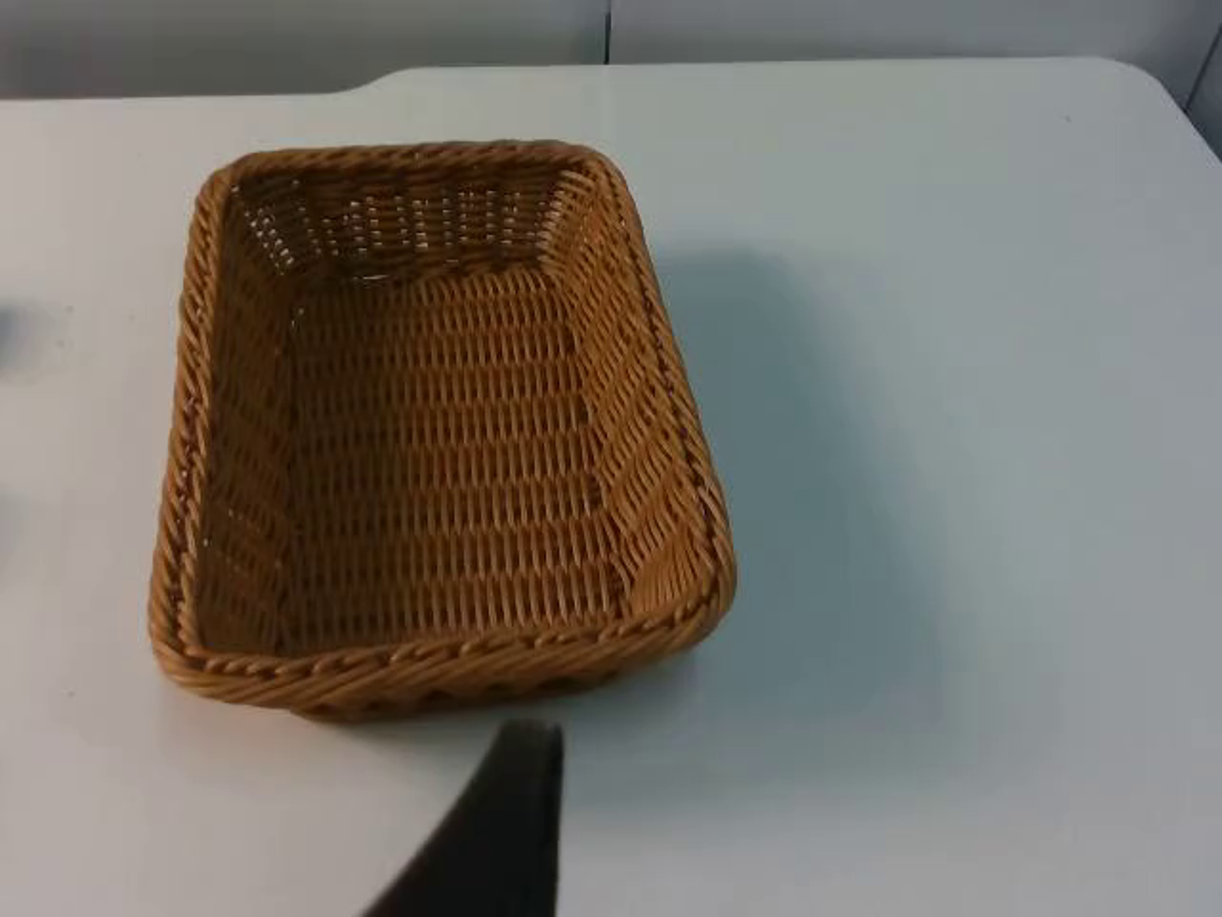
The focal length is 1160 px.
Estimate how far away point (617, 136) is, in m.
0.69
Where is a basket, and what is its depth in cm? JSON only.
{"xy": [443, 495], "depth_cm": 49.7}
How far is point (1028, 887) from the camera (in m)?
0.40
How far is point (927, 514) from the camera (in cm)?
50.7
